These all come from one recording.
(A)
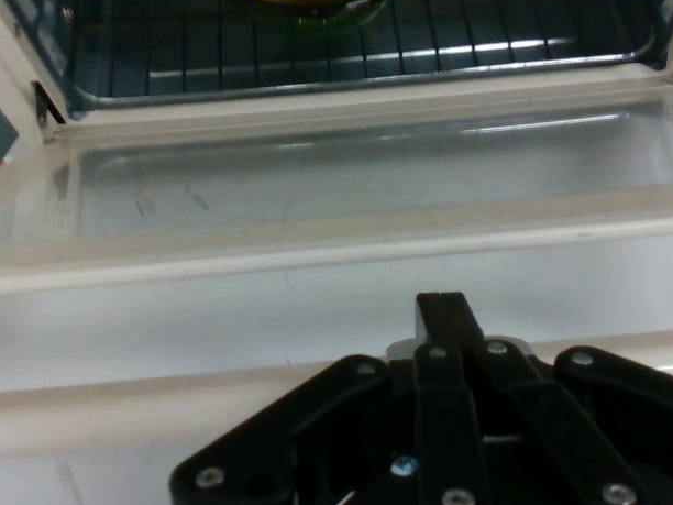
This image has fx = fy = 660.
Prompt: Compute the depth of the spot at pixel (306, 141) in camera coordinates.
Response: 0.440 m

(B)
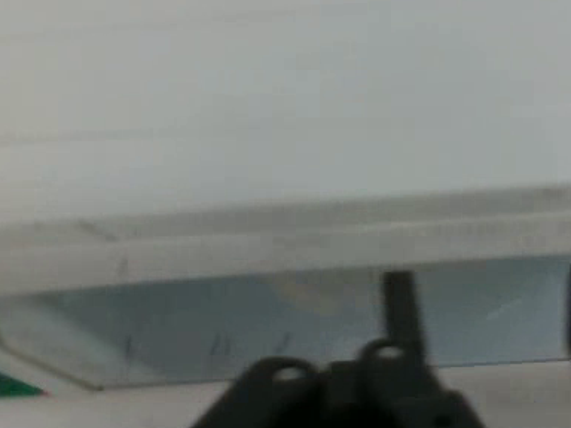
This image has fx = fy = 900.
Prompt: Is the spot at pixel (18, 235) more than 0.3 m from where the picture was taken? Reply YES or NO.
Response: NO

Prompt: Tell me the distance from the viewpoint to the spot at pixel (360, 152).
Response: 0.224 m

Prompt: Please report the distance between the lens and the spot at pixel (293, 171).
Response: 0.225 m

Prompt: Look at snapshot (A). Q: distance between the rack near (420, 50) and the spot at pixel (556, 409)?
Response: 0.362 m

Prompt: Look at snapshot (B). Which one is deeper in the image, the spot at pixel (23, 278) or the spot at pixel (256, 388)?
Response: the spot at pixel (23, 278)

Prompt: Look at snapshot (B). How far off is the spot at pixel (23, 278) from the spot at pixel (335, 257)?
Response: 0.085 m

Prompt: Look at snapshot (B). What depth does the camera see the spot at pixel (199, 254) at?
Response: 0.239 m

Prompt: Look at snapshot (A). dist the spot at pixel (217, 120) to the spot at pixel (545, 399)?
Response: 0.347 m

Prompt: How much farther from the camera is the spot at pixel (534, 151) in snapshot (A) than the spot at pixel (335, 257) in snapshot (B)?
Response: 0.191 m

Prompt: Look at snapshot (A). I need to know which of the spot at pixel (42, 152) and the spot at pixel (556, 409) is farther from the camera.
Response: the spot at pixel (42, 152)

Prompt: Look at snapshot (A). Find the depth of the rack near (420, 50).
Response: 0.441 m

